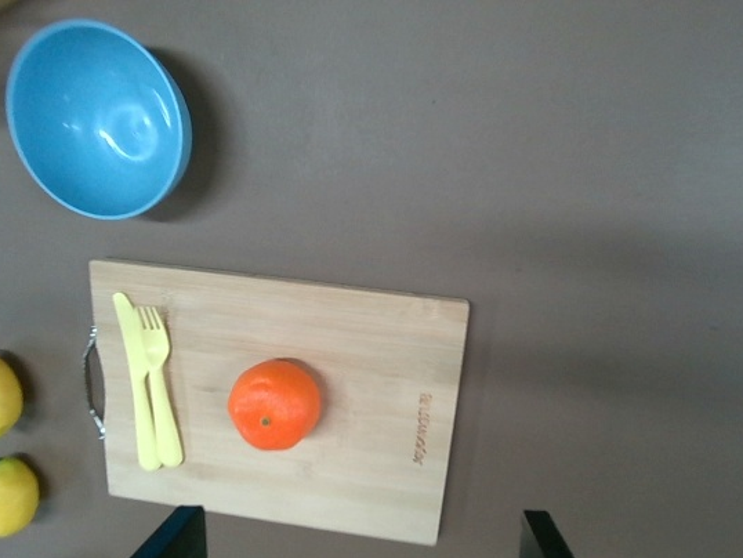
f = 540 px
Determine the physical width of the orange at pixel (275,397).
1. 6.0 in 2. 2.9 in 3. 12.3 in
2.
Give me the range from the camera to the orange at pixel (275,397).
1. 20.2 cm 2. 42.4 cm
2.
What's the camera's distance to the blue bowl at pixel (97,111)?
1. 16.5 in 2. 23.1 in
1.
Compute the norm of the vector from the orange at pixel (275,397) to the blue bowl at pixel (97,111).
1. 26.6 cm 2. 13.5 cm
1.
